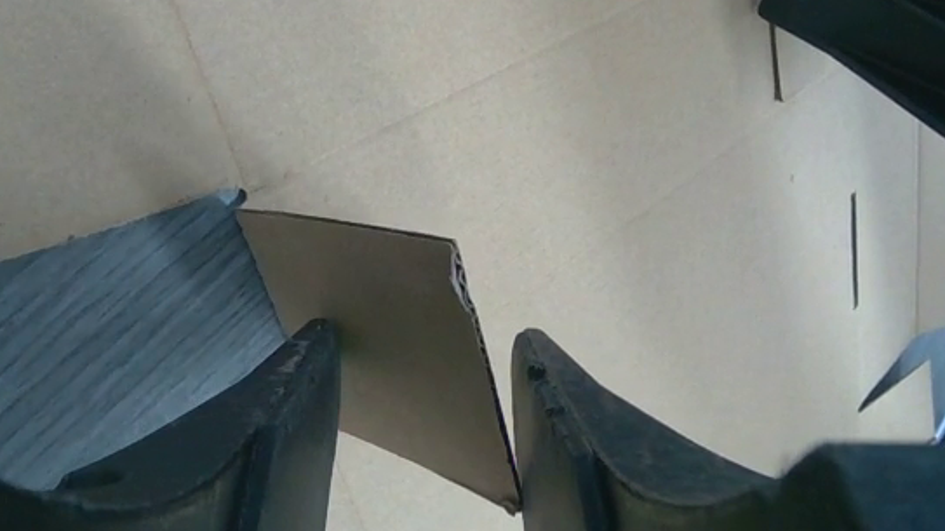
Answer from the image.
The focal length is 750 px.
Q: Quick one: lateral offset from the jaws to the cardboard at [371, 277]? Answer in centimeters.
A: left: 0.8 cm
